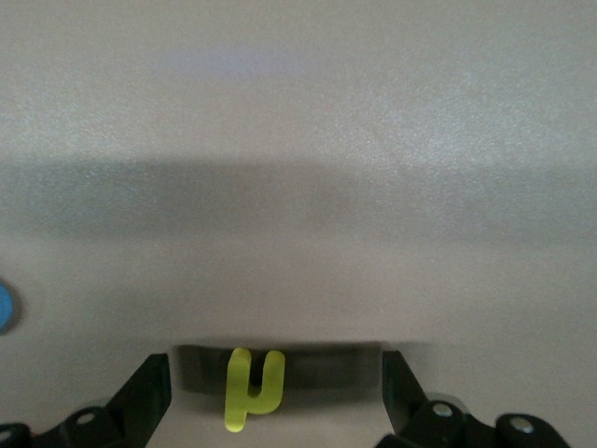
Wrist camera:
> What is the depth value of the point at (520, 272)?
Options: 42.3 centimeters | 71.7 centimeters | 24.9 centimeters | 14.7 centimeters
14.7 centimeters
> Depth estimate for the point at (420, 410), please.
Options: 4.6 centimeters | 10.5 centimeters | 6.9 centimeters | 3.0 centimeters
10.5 centimeters
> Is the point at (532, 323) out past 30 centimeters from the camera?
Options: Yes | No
No
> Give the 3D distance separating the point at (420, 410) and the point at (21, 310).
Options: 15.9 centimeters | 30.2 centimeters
15.9 centimeters
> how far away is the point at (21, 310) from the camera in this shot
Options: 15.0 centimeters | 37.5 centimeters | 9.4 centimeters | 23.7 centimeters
15.0 centimeters
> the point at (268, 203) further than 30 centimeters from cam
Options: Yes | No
No
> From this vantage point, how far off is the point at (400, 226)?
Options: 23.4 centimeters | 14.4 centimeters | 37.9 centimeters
14.4 centimeters
